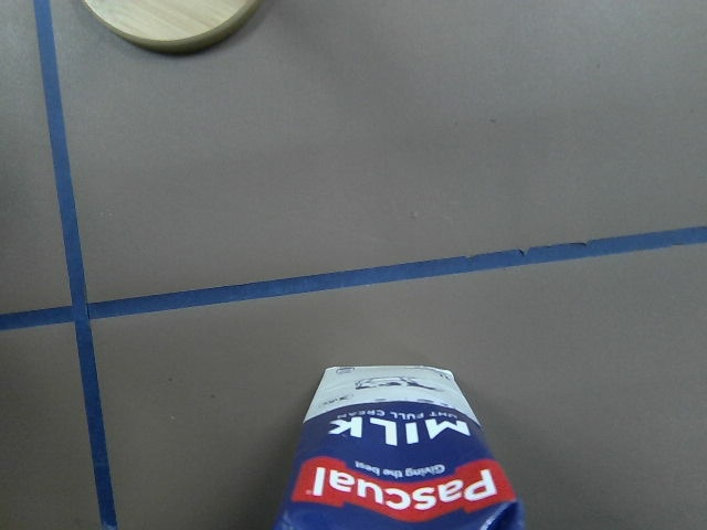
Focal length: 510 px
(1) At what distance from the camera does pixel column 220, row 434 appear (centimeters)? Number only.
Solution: 30.7
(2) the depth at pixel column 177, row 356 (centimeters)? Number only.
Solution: 30.8
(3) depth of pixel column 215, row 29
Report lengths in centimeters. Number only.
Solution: 29.5
